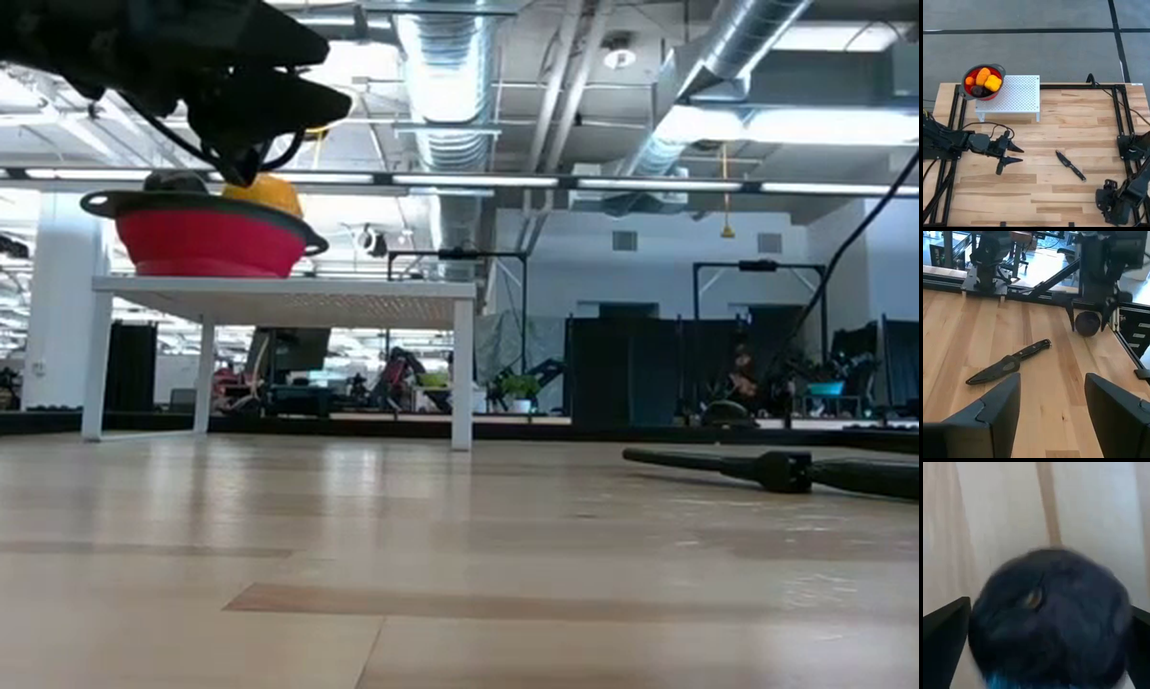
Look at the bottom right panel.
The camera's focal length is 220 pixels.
What distance is the dark purple fruit at (1048, 614) from the camera at?
71 millimeters

